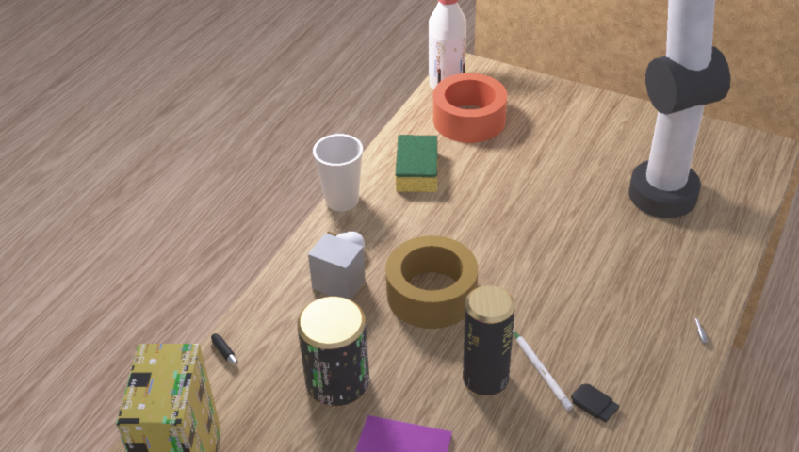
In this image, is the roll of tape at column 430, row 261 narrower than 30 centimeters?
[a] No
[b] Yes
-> b
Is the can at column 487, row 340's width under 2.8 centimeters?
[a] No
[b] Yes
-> a
